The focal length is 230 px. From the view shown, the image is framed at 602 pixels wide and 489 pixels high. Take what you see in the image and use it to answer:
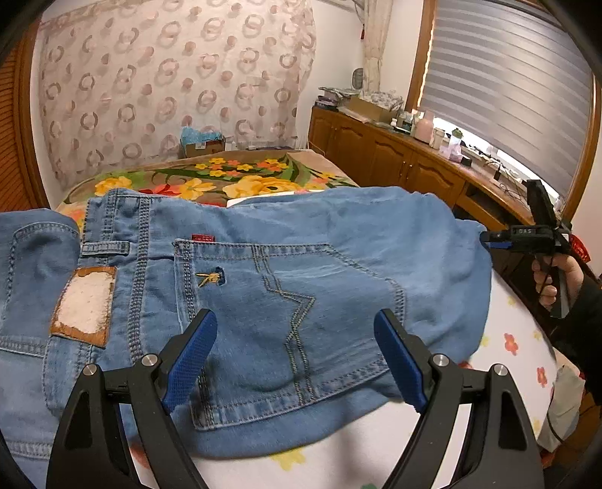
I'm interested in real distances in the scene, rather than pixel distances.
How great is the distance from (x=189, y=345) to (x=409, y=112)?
6.562 feet

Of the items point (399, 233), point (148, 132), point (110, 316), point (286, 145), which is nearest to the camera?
point (110, 316)

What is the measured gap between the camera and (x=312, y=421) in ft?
0.381

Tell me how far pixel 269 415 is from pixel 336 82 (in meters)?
2.345

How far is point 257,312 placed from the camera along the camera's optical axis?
0.491 feet

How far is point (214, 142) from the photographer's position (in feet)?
4.745

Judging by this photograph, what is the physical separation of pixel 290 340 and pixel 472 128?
184.0 centimetres

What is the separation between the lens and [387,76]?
1517 millimetres

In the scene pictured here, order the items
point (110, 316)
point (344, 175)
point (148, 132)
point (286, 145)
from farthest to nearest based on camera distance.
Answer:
1. point (286, 145)
2. point (148, 132)
3. point (344, 175)
4. point (110, 316)

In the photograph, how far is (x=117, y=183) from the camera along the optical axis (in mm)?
767

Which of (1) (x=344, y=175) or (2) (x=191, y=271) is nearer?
(2) (x=191, y=271)

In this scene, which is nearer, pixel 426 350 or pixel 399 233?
pixel 426 350

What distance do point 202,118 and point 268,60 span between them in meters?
0.690

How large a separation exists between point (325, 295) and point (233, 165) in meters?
0.980

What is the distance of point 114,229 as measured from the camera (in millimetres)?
158

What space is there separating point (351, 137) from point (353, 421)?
68.96 inches

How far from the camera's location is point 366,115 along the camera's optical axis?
1.476m

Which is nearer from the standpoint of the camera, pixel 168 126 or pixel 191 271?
pixel 191 271

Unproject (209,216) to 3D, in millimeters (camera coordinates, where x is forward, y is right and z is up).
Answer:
(201, -83, 26)

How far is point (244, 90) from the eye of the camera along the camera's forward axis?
1.476 metres

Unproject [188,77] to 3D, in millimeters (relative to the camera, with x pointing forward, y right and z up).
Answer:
(1211, -789, 1210)

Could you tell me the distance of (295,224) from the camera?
232 mm

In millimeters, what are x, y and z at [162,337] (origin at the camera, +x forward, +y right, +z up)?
(125, -91, -60)
